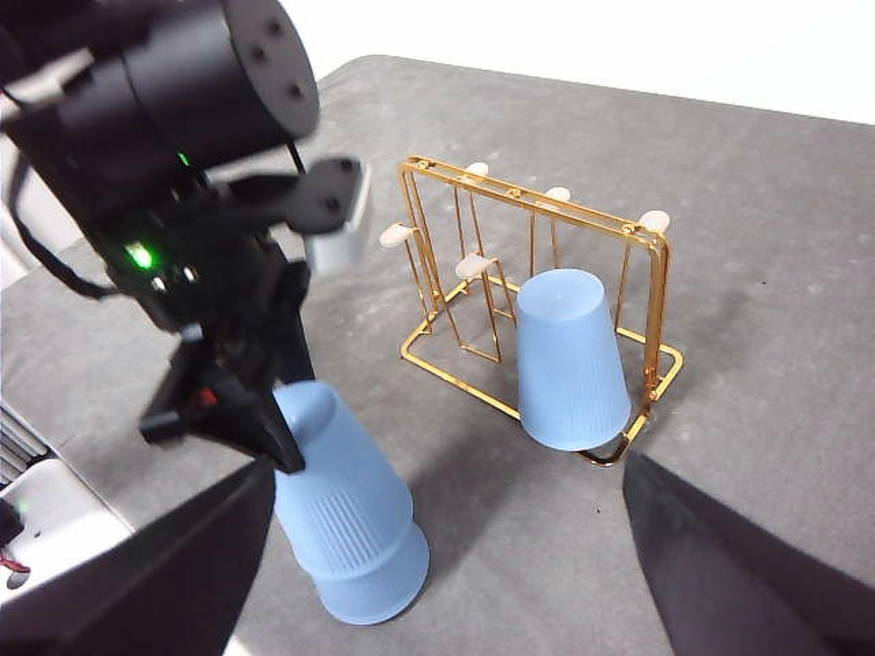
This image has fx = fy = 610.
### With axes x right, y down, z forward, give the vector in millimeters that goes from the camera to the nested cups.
[-61, 100, 355]

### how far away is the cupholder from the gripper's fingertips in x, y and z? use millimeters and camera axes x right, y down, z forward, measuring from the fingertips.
[59, -118, 310]

